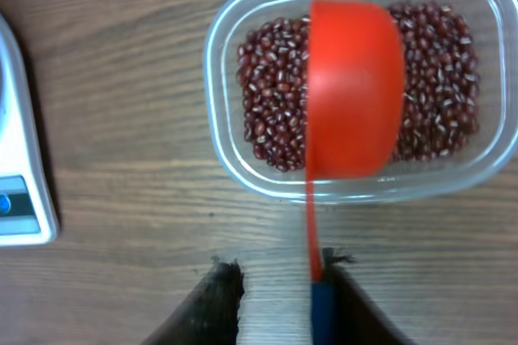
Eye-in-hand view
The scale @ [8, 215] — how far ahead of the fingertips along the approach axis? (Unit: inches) 6
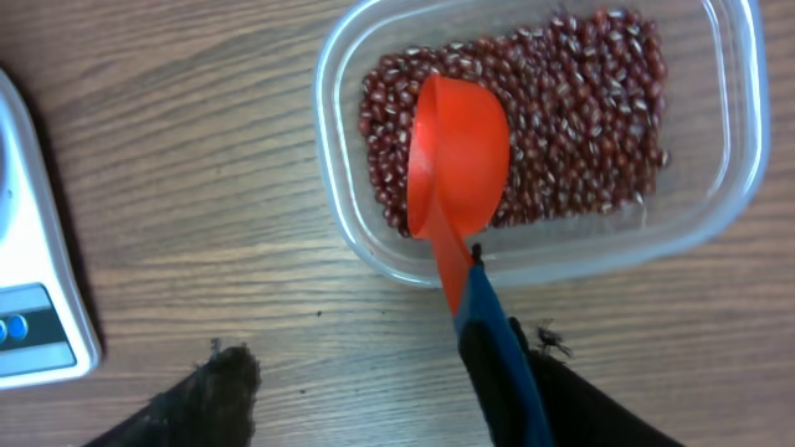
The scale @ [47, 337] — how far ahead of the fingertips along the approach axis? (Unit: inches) 4
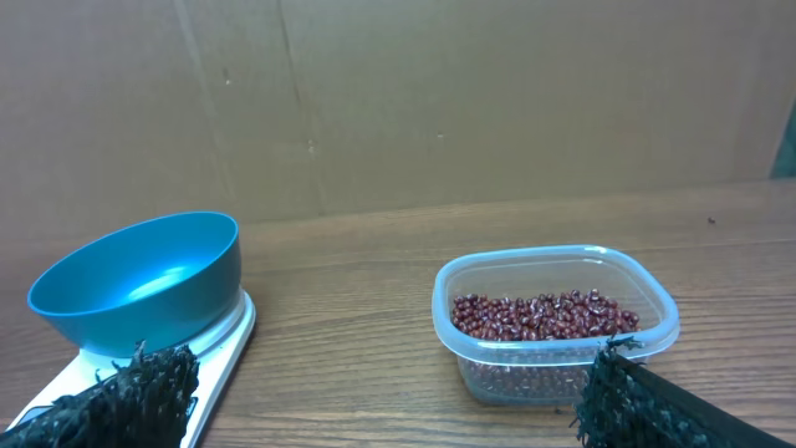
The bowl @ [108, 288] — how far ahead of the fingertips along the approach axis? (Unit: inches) 10
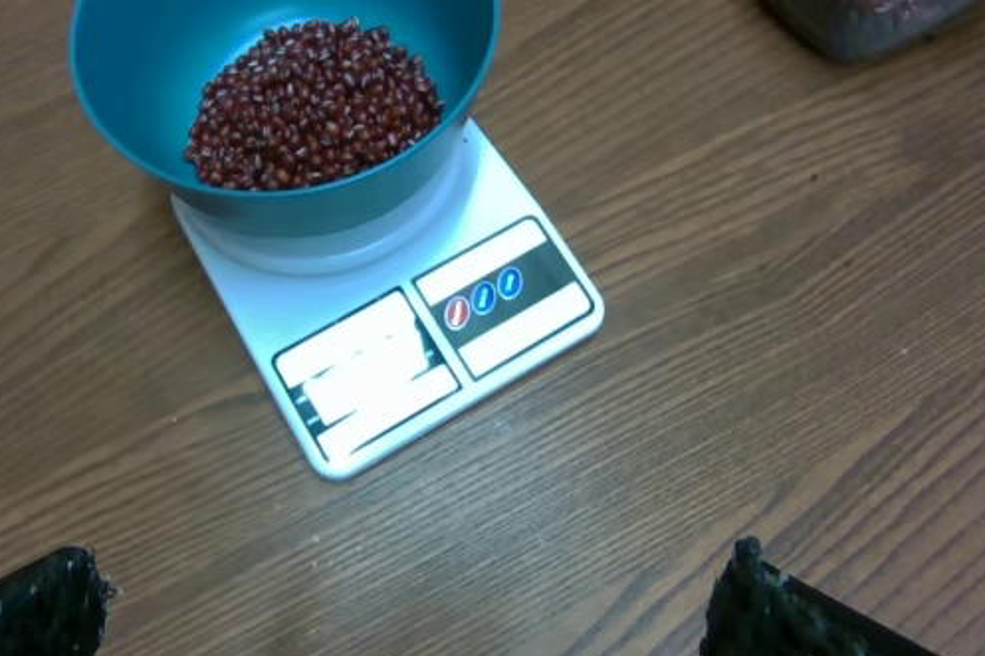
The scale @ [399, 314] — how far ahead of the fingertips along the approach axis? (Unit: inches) 8
